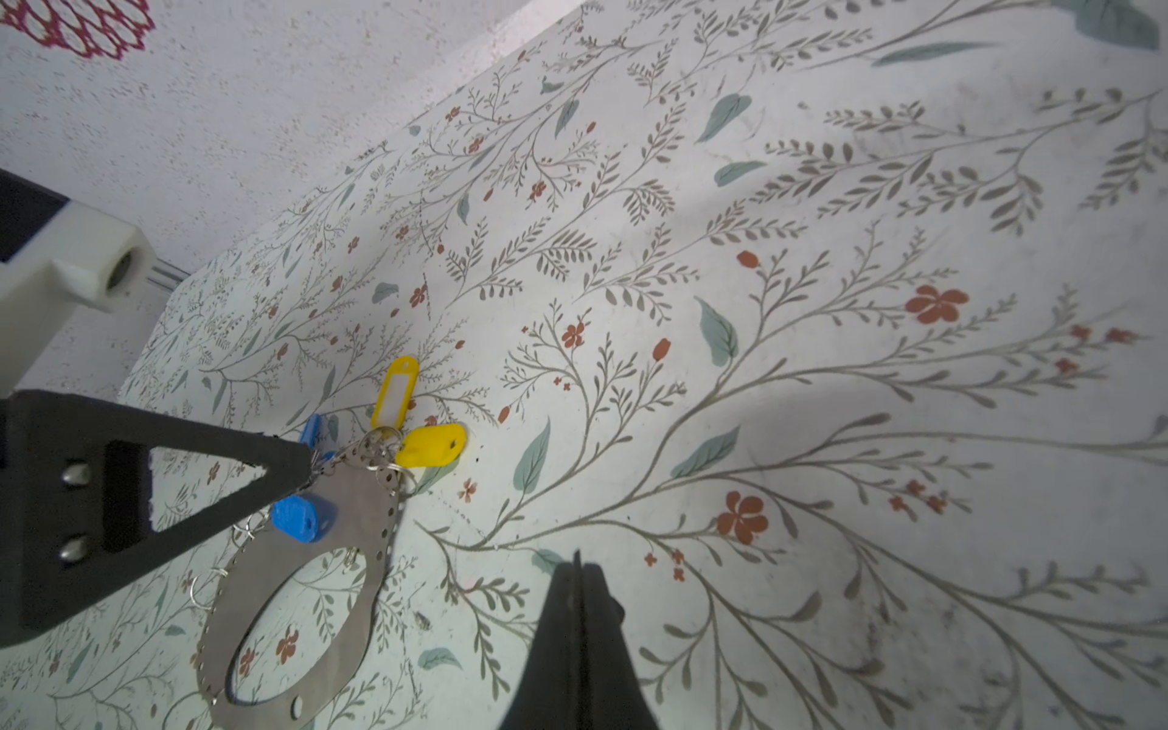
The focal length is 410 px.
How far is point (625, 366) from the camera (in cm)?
18.2
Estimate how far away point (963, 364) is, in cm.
12.3
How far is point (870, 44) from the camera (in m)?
0.184
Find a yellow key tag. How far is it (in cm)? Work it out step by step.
Pixel: (399, 384)
Edges: (386, 425), (407, 356)
Size in pixels = √((407 - 386)² + (425 - 356)²) = 72 px
Actual size ≈ 4.2 cm
Depth = focal length × actual size / size in pixels = 410 × 4.2 / 72 = 23.9 cm
